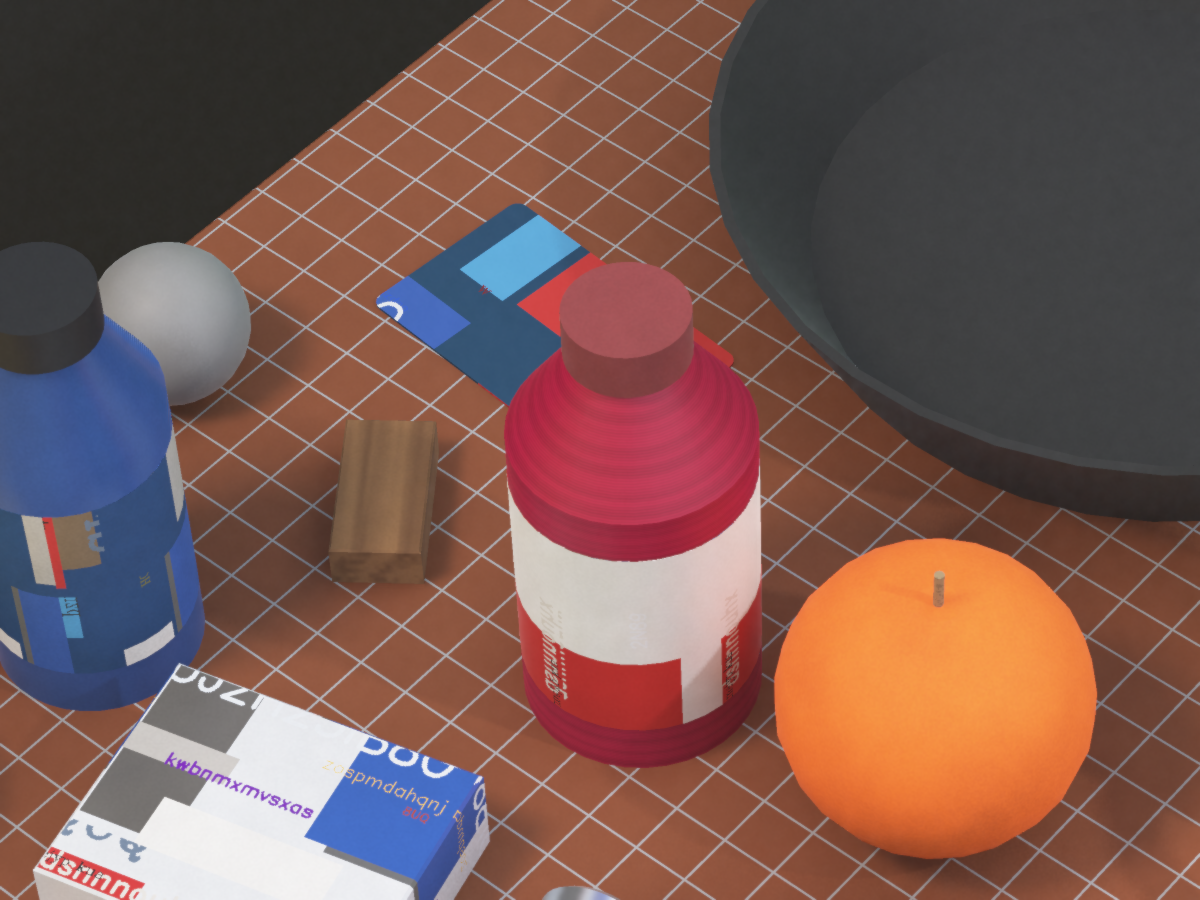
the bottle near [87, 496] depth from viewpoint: 965 millimetres
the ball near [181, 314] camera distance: 1060 millimetres
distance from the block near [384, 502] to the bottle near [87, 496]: 105 millimetres
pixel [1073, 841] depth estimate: 985 millimetres
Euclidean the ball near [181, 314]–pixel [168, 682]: 113 millimetres
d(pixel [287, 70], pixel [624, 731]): 569 millimetres
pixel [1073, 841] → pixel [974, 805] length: 53 millimetres
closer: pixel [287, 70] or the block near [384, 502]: the block near [384, 502]
